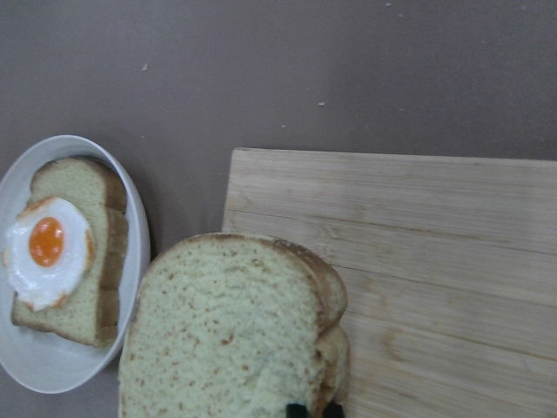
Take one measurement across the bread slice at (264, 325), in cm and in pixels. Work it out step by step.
Real size ≈ 8.3 cm
Endpoints: (130, 325), (338, 325)
Size in pixels = 338 − 130 = 208 px
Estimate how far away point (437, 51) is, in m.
0.23
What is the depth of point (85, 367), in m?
0.31
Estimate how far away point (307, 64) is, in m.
0.26
